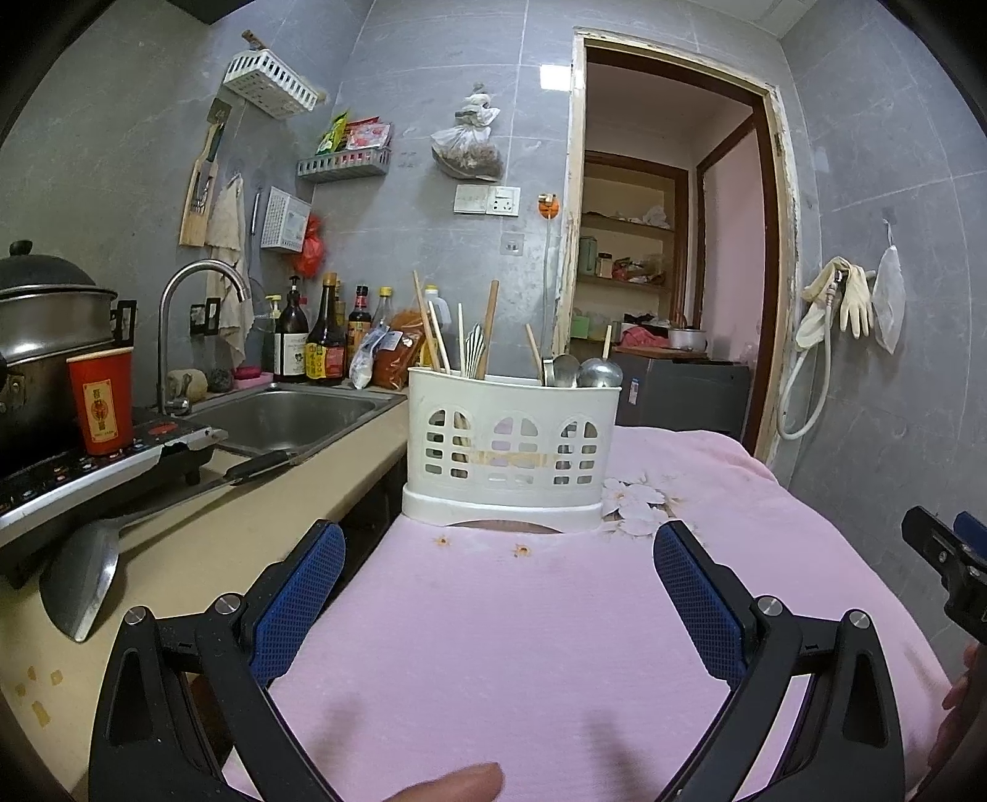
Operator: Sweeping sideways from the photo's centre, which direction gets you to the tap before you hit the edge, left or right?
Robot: left
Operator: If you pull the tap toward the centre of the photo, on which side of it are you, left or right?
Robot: right
